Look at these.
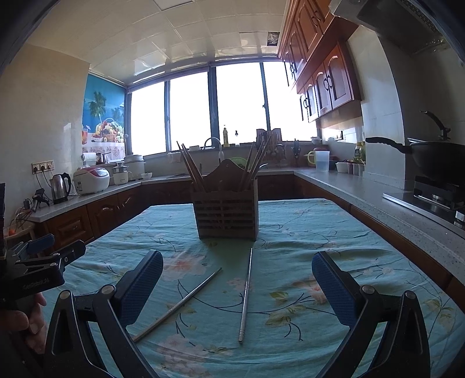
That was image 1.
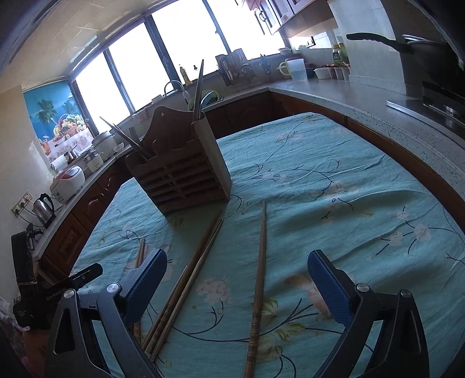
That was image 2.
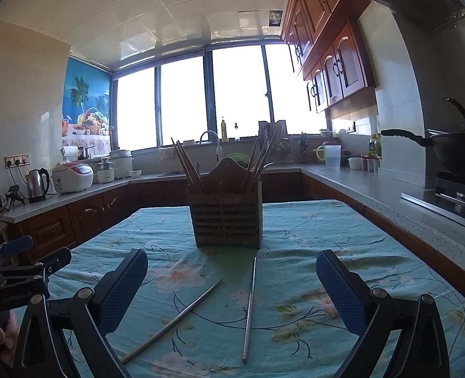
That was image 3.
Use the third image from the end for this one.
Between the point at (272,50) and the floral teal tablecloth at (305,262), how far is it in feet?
7.7 ft
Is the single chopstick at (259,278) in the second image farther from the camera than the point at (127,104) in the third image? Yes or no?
no
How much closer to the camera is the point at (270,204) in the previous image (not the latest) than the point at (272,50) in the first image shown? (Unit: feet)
4.4 ft
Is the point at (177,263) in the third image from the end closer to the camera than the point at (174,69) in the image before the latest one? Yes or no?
yes
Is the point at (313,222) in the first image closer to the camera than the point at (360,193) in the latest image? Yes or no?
yes
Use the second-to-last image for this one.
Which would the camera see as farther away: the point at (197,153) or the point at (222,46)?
the point at (222,46)
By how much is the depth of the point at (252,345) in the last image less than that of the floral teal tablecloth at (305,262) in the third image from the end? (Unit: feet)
0.4 ft
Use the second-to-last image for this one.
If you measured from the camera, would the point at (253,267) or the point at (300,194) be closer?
the point at (253,267)
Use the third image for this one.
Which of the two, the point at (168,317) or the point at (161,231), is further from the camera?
the point at (161,231)
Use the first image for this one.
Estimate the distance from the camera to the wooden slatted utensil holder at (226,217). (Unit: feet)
1.3 ft
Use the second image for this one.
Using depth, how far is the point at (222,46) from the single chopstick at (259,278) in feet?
6.8 ft
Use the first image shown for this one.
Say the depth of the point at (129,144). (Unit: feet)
7.2 ft
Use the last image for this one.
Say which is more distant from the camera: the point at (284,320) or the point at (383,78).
the point at (383,78)
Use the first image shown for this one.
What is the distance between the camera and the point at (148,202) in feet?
5.2 ft
